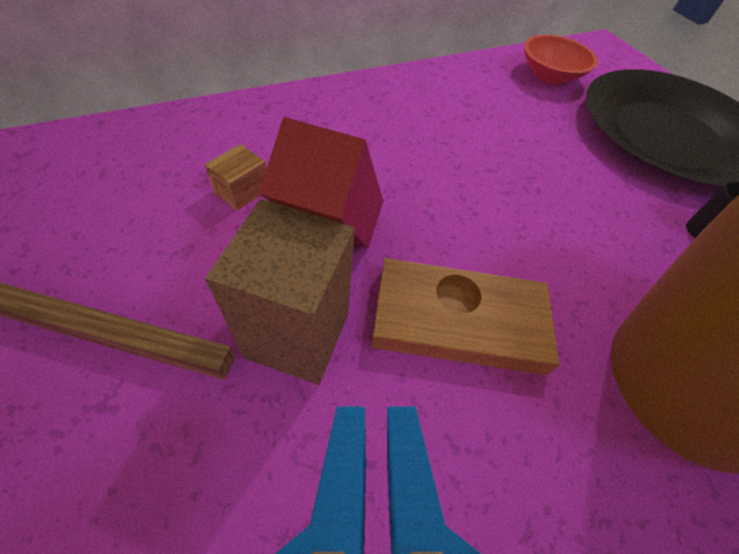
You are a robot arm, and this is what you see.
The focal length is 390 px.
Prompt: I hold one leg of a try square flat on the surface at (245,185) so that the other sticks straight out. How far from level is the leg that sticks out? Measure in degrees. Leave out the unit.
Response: 0

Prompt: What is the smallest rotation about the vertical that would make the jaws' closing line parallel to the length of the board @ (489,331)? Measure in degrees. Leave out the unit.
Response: 8

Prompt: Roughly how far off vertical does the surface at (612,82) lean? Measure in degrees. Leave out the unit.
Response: 68

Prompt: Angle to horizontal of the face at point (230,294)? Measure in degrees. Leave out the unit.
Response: 90

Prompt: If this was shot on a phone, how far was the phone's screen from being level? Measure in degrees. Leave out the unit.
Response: 34

